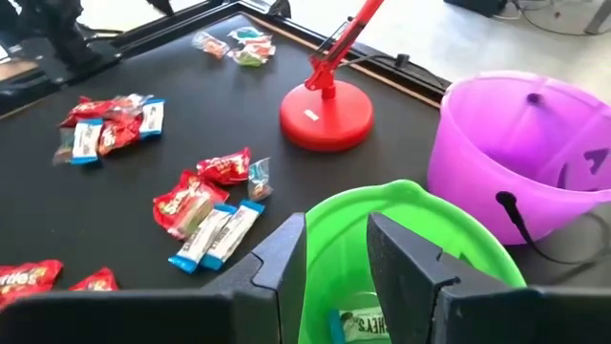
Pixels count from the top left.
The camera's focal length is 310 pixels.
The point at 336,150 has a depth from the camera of 0.458 m.
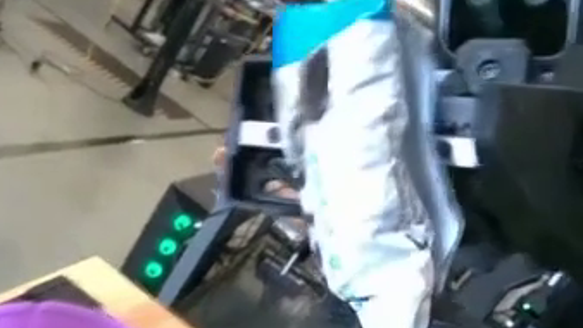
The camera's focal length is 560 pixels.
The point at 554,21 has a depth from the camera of 0.183 m.
